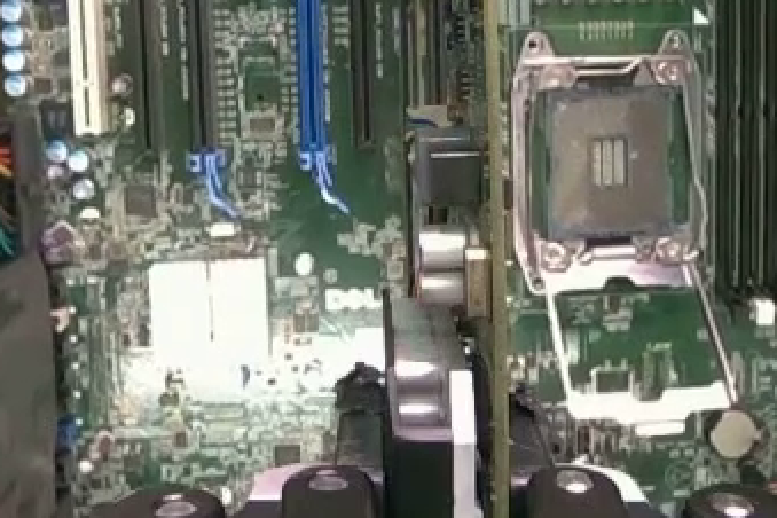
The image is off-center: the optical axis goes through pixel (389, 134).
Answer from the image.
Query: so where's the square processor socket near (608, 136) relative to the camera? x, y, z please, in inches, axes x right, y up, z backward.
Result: (3.4, 0.0, -13.9)
